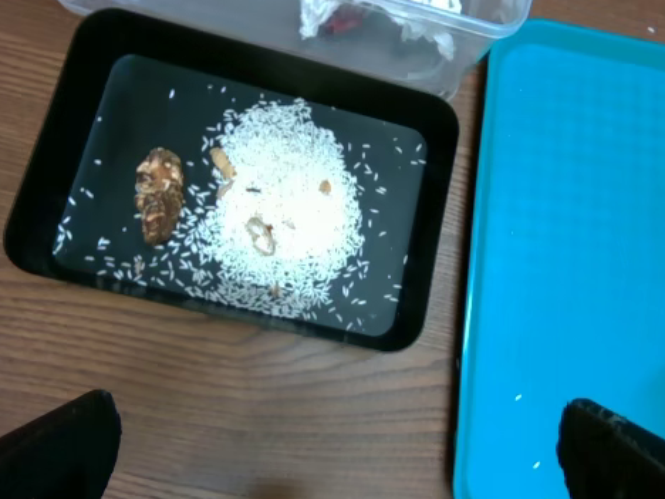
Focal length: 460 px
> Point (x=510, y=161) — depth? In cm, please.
37.2 centimetres
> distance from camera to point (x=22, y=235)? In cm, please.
29.7 centimetres
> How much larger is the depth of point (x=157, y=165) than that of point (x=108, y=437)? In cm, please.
22.2 centimetres
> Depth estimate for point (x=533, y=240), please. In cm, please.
36.3 centimetres
